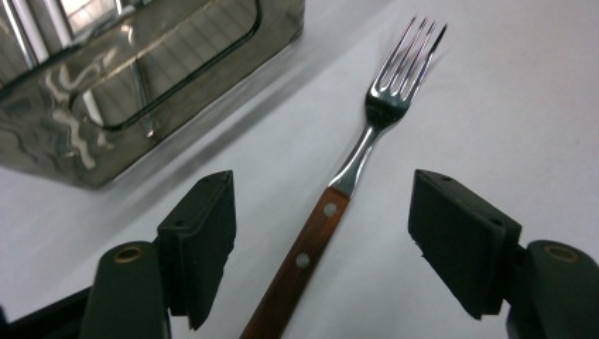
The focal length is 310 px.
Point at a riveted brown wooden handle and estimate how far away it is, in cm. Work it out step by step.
Position in the image: (271, 317)
Endpoints: (284, 261), (310, 275)
Size in the image = √((310 - 284)² + (275 - 261)²) = 30 px
Actual size ≈ 1.4 cm
Depth = focal length × actual size / size in the image = 310 × 1.4 / 30 = 14.5 cm
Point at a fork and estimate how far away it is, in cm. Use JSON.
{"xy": [397, 81], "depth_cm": 17.3}
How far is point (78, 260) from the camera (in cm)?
14.6
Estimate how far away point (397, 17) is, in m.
0.185
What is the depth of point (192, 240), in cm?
6.6
